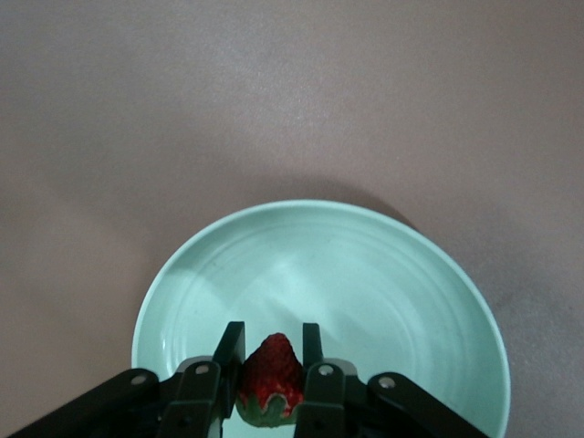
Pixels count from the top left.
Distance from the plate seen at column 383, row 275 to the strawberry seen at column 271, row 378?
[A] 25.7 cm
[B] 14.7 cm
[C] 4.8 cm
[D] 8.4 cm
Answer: D
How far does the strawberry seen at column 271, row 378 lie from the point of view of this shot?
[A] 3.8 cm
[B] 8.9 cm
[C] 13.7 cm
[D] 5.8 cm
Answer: C
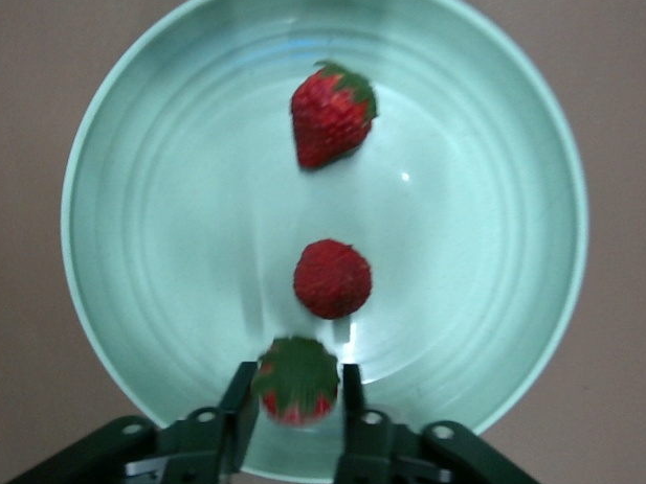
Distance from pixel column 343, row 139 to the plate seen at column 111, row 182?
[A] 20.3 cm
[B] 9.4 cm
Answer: B
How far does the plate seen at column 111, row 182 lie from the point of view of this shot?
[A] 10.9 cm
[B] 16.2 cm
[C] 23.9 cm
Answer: B
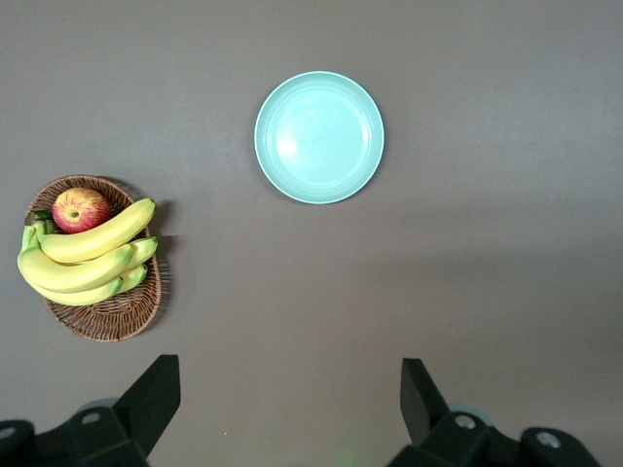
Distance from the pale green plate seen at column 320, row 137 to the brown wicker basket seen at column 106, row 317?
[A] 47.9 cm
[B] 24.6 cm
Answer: A
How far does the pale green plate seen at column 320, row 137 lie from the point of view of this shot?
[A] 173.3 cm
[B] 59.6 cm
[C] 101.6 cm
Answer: B
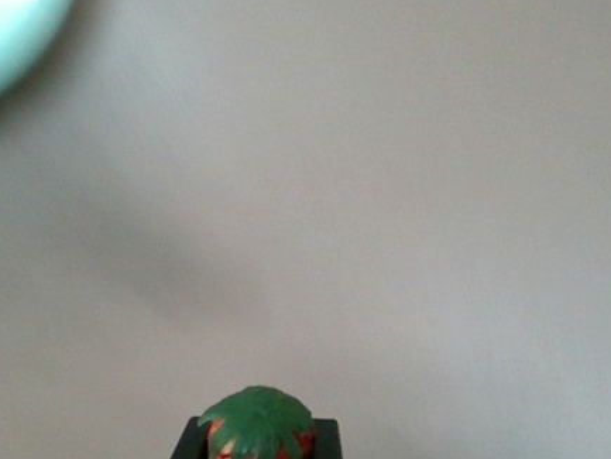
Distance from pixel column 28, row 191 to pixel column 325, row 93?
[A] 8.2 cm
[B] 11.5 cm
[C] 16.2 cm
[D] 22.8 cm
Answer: C
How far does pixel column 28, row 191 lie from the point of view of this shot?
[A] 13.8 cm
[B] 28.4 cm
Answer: B
